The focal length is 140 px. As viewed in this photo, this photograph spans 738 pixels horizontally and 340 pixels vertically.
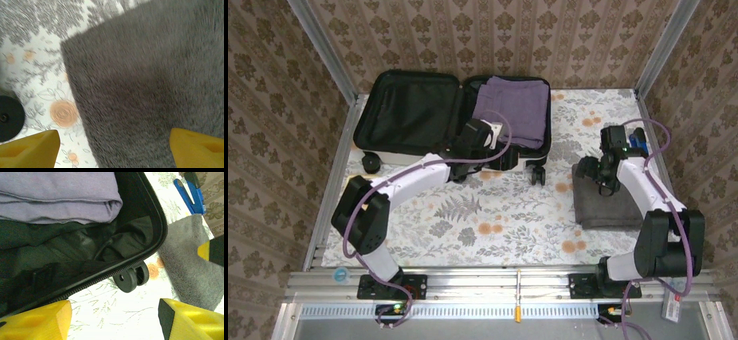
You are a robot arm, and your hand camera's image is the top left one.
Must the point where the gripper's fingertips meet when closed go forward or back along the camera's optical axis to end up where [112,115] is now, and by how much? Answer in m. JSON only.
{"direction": "forward", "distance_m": 0.044}

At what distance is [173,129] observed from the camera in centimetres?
9.0

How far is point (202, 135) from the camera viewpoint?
0.08 m

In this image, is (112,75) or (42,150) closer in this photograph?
(42,150)

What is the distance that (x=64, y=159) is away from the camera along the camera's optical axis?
198 mm

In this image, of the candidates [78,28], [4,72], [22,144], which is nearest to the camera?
[22,144]

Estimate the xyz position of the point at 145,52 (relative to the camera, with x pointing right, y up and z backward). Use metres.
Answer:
(0.031, 0.031, -0.131)

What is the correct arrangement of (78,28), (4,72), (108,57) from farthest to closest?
(4,72), (78,28), (108,57)

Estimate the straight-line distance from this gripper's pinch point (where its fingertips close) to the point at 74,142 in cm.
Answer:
12.3

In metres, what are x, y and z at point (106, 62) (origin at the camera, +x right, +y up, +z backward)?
(-0.007, 0.021, -0.135)

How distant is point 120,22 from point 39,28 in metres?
0.11

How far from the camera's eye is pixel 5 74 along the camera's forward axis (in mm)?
190

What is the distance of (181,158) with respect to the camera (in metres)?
0.08

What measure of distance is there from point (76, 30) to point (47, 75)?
7.1cm

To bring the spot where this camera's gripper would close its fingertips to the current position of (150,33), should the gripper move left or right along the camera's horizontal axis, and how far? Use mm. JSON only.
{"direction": "right", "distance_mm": 35}

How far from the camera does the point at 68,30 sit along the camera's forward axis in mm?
169

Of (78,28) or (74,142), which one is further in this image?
(74,142)

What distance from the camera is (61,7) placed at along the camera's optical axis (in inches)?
6.54

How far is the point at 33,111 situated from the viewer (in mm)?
193

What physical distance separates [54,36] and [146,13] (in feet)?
0.38

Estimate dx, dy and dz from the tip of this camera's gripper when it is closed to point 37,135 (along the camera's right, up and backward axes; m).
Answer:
(-0.047, 0.005, 0.011)

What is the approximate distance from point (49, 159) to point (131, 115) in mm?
80

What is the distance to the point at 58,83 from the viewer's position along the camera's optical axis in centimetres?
18.1

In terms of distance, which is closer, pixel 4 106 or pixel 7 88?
pixel 4 106

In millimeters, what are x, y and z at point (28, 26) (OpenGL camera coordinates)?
(-110, 75, -175)

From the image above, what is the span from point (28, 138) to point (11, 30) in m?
0.17

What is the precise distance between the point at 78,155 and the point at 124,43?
0.540 ft
